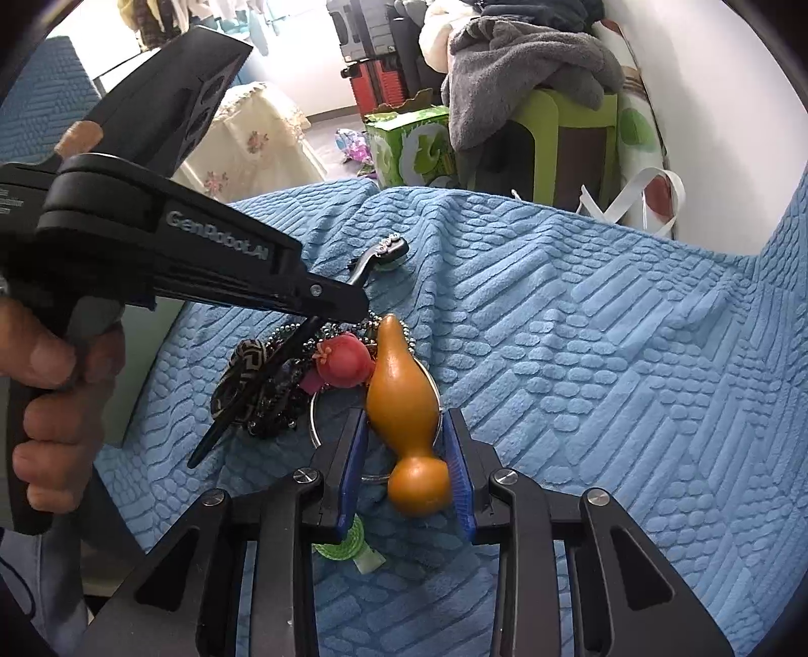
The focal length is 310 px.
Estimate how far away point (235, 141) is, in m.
0.47
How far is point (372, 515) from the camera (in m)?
0.12
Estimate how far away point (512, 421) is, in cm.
12.9
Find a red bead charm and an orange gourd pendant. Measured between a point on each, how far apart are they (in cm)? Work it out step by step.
Red bead charm: pixel (344, 362), depth ~ 13.0 cm
Orange gourd pendant: pixel (402, 389), depth ~ 11.3 cm
Offset in the image plane ~ 2.6 cm
Depth offset = 13.0 - 11.3 = 1.7 cm
Distance = sqrt(offset in the image plane**2 + depth offset**2) = sqrt(2.6**2 + 1.7**2) = 3.1 cm
